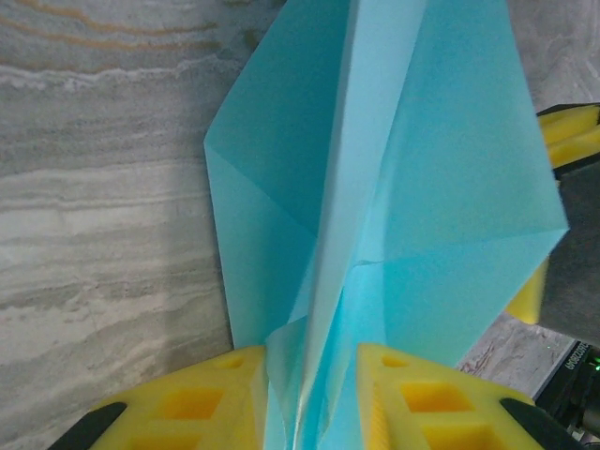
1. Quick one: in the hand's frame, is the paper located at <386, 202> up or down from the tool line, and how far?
up 4.1cm
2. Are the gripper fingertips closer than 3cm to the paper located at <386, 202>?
no
